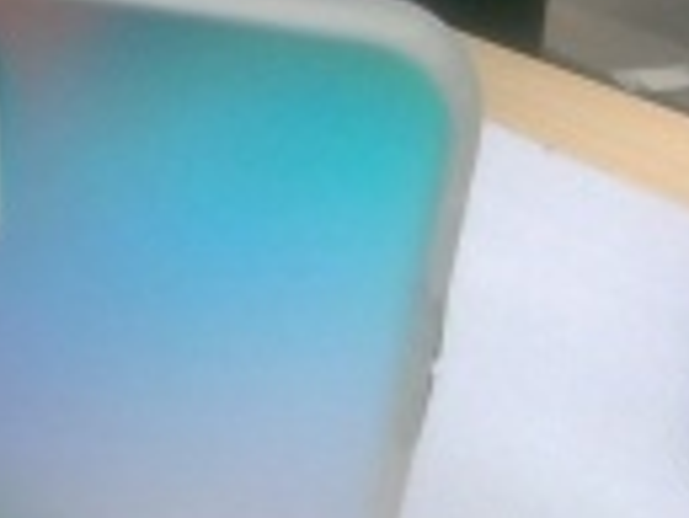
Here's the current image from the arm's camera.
Prompt: I'd like to know the distance between the surface at (189, 472) and the phone case seen at (146, 365). (Unit: cm)
Response: 1.7

Prompt: I'd like to know the distance between the surface at (216, 136) and the surface at (232, 24). (Unit: cm)
Response: 1.3

Prompt: I'd like to know the distance between the surface at (307, 387) and the surface at (536, 237). (Unit: cm)
Response: 30.9

